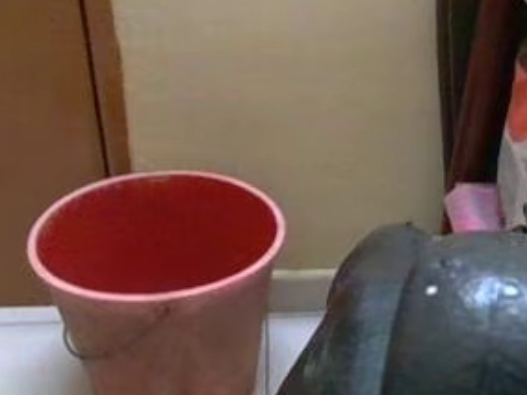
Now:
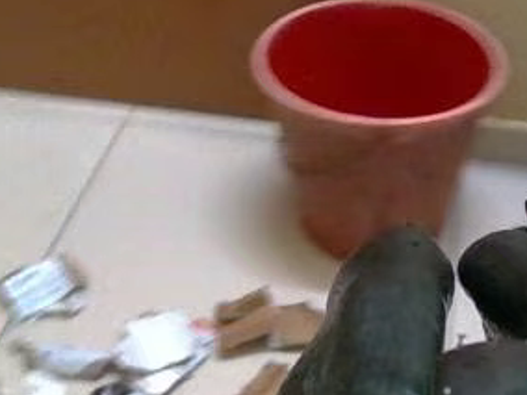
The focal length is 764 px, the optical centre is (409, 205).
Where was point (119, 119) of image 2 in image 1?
out of view
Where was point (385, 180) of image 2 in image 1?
[179, 353]
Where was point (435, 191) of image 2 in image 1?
[234, 355]
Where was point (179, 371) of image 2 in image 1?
out of view
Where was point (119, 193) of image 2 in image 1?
out of view
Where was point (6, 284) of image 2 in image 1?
out of view
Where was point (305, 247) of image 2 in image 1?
out of view
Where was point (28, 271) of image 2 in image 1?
out of view
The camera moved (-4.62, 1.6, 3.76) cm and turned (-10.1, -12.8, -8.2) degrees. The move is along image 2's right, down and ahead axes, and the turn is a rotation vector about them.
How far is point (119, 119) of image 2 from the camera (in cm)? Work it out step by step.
Match in image 1: out of view, so can't triangulate
Depth by eye: about 122.2 cm
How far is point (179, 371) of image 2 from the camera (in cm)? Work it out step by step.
Match in image 1: out of view, so can't triangulate
Depth by eye: about 91.5 cm
